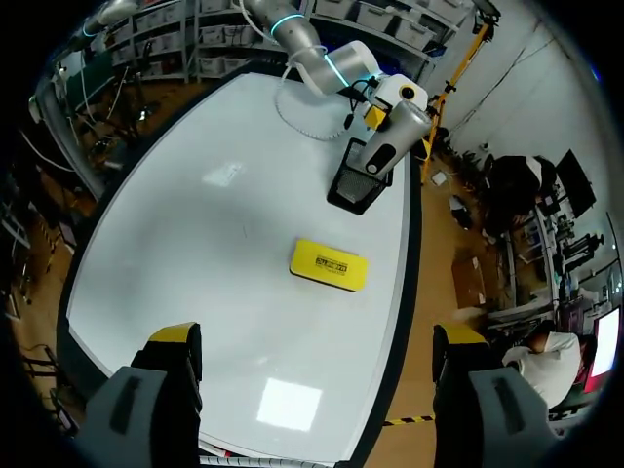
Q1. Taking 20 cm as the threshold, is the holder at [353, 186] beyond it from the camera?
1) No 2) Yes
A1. 2) Yes

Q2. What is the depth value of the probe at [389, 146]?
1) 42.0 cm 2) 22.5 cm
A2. 2) 22.5 cm

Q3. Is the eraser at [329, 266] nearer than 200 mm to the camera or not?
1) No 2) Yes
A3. 1) No

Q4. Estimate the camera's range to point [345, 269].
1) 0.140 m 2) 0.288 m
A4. 2) 0.288 m

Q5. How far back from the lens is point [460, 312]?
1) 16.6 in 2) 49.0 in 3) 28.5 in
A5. 2) 49.0 in

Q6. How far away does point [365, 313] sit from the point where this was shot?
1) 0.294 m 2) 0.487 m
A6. 1) 0.294 m

